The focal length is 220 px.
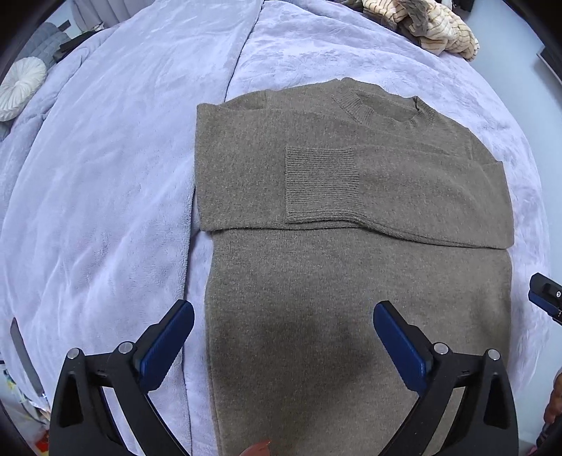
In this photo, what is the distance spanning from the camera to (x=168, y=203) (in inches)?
7.58

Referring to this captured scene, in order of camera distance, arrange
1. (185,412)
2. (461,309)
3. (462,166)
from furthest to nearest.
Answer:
1. (462,166)
2. (461,309)
3. (185,412)

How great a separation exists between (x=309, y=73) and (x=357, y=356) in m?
0.353

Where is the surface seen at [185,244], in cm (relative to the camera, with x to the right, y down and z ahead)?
(-9.1, 0.5, 19.0)

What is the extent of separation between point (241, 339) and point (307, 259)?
0.304 ft

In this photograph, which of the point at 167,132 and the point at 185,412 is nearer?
the point at 185,412

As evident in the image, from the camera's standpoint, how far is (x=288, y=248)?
7.62 inches

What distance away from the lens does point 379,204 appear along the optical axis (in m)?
0.201

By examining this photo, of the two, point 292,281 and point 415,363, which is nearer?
point 415,363

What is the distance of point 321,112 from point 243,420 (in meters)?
0.337

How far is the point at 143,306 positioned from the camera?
176 mm

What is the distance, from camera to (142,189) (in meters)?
0.210

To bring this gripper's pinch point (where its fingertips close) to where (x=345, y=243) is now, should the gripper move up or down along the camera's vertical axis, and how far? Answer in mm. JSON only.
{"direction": "up", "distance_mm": 30}

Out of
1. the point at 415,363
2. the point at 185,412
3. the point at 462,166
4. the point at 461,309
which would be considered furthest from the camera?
the point at 462,166

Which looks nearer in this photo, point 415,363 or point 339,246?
point 415,363

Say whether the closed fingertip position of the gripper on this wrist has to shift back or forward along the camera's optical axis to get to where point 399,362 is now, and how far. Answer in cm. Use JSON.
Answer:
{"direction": "back", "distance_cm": 5.8}

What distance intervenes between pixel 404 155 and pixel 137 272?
32.0 cm

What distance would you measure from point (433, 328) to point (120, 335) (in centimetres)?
33.0

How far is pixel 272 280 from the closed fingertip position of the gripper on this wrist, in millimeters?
57

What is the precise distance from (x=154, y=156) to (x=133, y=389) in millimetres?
256

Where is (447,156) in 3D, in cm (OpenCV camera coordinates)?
(22.8, -11.4, 22.1)

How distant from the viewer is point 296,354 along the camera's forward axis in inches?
6.71

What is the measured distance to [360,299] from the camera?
0.597ft

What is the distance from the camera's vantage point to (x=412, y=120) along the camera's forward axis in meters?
0.234

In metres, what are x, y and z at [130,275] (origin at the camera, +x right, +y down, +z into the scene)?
(-0.154, 0.037, 0.178)

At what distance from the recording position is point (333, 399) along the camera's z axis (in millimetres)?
158

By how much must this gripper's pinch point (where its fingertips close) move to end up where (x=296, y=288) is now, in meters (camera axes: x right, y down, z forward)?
(0.012, 0.008, 0.054)
